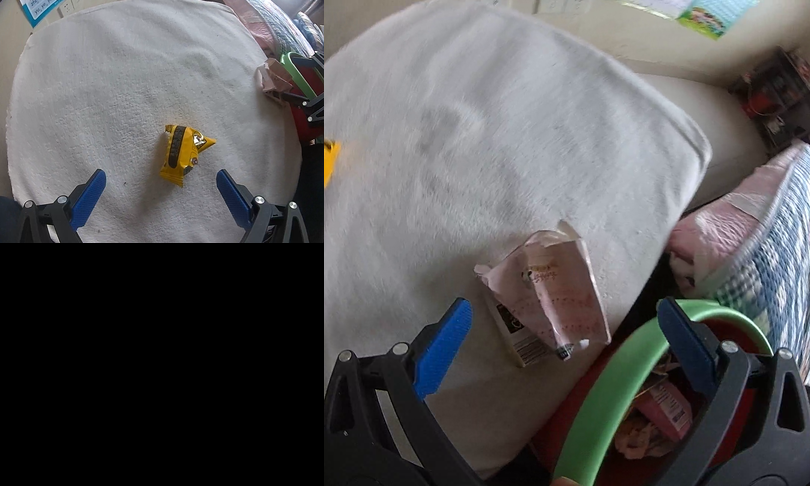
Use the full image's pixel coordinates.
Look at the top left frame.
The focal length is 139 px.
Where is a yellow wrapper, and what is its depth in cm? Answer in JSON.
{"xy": [184, 153], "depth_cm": 10.7}
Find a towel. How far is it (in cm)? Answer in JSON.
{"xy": [116, 83], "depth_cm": 15.4}
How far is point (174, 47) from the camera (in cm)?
17.7
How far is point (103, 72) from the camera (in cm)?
15.3
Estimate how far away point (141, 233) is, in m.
0.126
